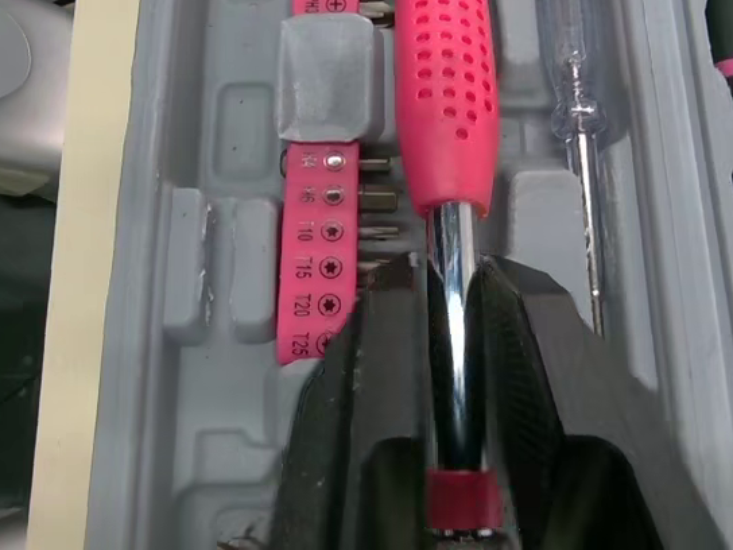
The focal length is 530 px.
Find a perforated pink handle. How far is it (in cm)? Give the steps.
Pixel: (445, 61)
Endpoints: (396, 59), (492, 57)
Apparent size = sqrt((492 - 396)**2 + (59 - 57)**2) = 96 px
Actual size ~ 2.0 cm
Depth = focal length * actual size / apparent size = 530 * 2.0 / 96 = 11.0 cm
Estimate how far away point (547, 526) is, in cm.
6.3
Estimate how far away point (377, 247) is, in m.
0.115
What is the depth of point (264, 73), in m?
0.128
